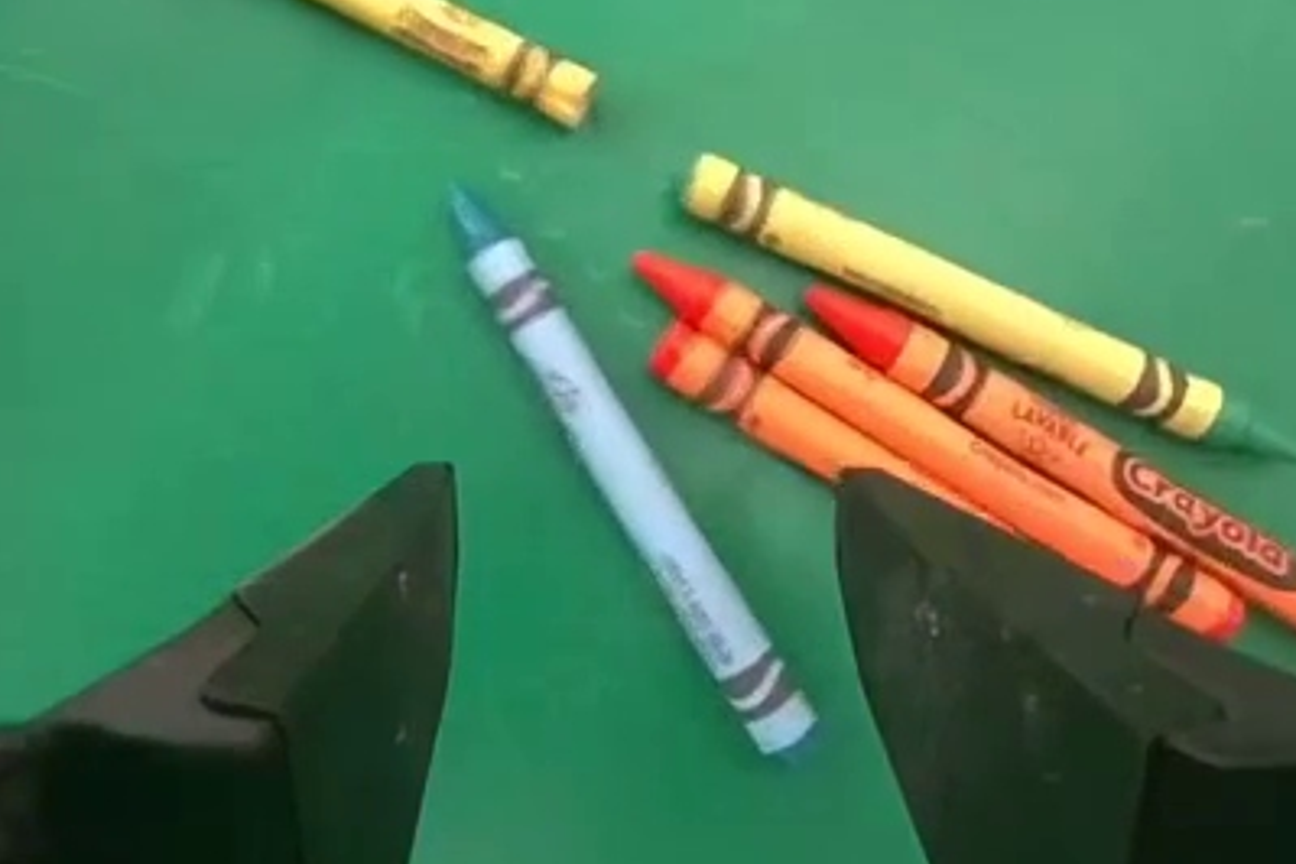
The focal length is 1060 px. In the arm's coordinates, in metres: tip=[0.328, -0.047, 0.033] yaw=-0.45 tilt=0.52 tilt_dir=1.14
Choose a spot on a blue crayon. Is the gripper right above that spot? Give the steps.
Blue crayon: pixel (628, 479)
Where the gripper would land: (634, 511)
Offset right in the image ≈ -0.001 m
Offset up in the image ≈ 0.004 m
Image right, in the arm's axes = (cos(yaw), sin(yaw)) = (cos(-0.45), sin(-0.45)) = (0.900, -0.435)
Image up, in the arm's axes = (-sin(yaw), cos(yaw)) = (0.435, 0.900)
Move = offset right × image right + offset up × image up = -0.001 × (0.900, -0.435) + 0.004 × (0.435, 0.900) = (0.001, 0.004) m
Target = tip + move = (0.328, -0.047) + (0.001, 0.004) = (0.329, -0.043) m
Length of the move = √(0.001² + 0.004²) = 0.004 m
Lined up (within 0.02 m)? 0.004 < 0.02, so yes
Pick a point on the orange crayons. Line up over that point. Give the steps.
Orange crayons: pixel (985, 466)
Where the gripper would land: (634, 511)
Offset right in the image ≈ 0.046 m
Offset up in the image ≈ 0.006 m
Image right, in the arm's axes = (cos(yaw), sin(yaw)) = (cos(-0.45), sin(-0.45)) = (0.900, -0.435)
Image up, in the arm's axes = (-sin(yaw), cos(yaw)) = (0.435, 0.900)
Move = offset right × image right + offset up × image up = 0.046 × (0.900, -0.435) + 0.006 × (0.435, 0.900) = (0.044, -0.015) m
Target = tip + move = (0.328, -0.047) + (0.044, -0.015) = (0.372, -0.062) m
Length of the move = √(0.044² + (-0.015)²) = 0.046 m
Lined up before moving (within 0.02 m)? 0.046 ≥ 0.02, so no
